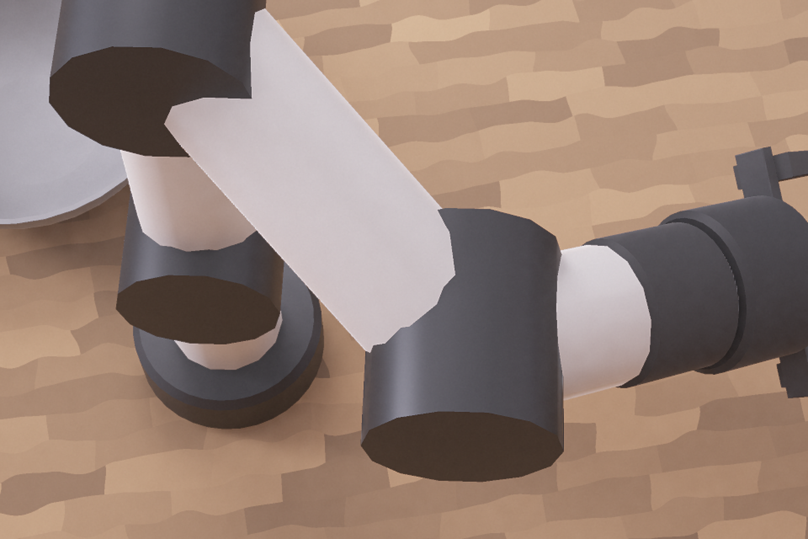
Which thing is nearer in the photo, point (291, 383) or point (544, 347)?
point (544, 347)

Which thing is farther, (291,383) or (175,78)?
(291,383)

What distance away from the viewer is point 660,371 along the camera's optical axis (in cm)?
66.9

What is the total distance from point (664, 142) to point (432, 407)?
416 mm

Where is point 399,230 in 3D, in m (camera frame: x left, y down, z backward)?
(0.002, -0.015, -0.611)

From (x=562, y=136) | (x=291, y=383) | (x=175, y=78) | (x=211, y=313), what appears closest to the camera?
(x=175, y=78)

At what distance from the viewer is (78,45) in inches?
22.92

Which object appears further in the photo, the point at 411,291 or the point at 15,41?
the point at 15,41

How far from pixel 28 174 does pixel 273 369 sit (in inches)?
8.02

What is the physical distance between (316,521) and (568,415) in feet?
0.48

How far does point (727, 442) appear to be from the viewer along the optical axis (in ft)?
2.89

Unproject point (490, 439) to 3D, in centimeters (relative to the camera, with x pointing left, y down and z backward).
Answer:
(-3.2, 6.3, -61.5)

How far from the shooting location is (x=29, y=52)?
98.5cm

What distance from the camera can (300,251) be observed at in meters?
0.62

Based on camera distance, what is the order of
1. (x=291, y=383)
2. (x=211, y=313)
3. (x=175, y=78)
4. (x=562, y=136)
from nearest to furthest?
(x=175, y=78), (x=211, y=313), (x=291, y=383), (x=562, y=136)

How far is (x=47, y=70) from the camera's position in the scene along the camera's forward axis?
983 millimetres

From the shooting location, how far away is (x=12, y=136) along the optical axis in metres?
0.96

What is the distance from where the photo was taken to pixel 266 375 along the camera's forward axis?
33.91 inches

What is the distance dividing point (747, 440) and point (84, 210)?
379 mm

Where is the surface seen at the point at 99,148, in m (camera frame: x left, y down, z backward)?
(0.177, -0.070, -0.958)

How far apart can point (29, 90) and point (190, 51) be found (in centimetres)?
42.6

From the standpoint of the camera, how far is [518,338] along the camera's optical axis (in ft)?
2.00

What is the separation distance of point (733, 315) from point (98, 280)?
0.40 metres
